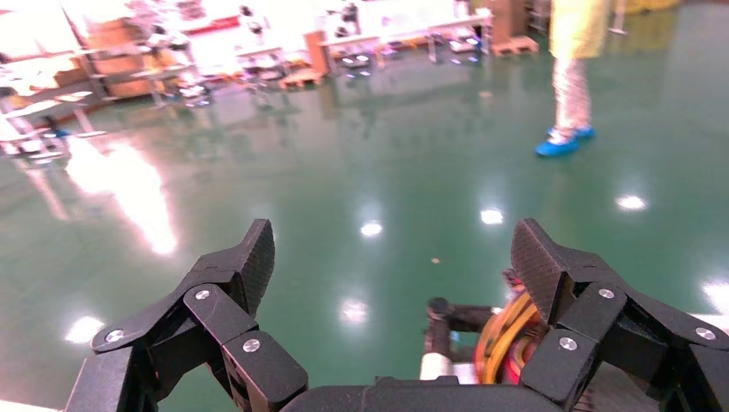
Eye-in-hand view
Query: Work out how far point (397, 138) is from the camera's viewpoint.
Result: Point (397, 138) is at a depth of 362.2 cm.
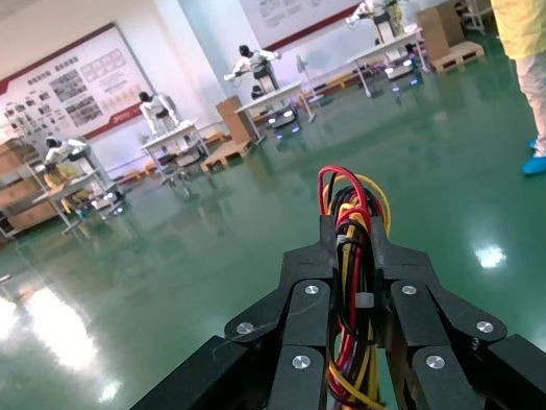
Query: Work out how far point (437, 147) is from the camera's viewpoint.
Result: Point (437, 147) is at a depth of 377.1 cm.
